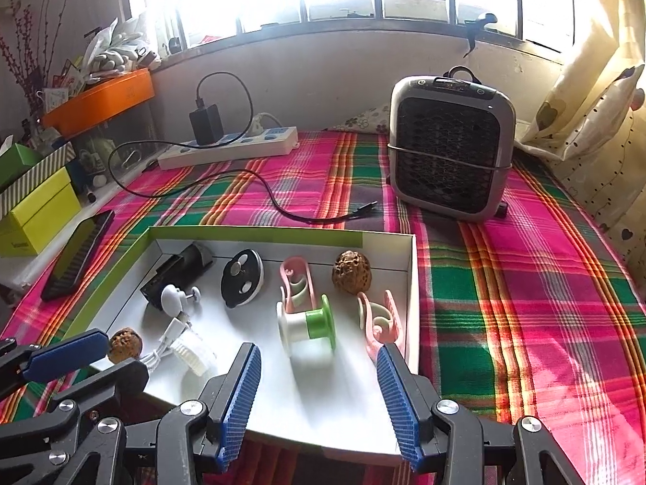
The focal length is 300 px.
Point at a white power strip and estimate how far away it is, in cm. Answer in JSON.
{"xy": [276, 141], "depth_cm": 41.2}
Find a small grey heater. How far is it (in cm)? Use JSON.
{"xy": [452, 130], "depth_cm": 21.0}
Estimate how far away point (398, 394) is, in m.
0.09
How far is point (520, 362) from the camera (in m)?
0.15
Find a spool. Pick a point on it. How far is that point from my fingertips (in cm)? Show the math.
Where the fingertips would meet: at (318, 357), depth ≈ 12.9 cm
Spool: at (314, 323), depth ≈ 16.8 cm
Ahead = object depth − fingertip depth = 16.8 − 12.9 = 3.9 cm
Right of the fingertips ≈ -0.2 cm
Down from the fingertips ≈ -1.0 cm
Distance = √(ahead² + right² + down²) = √(3.9² + (-0.2)² + (-1.0)²) = 4.0 cm
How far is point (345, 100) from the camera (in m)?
0.49
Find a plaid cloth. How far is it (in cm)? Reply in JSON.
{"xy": [535, 321], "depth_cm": 17.4}
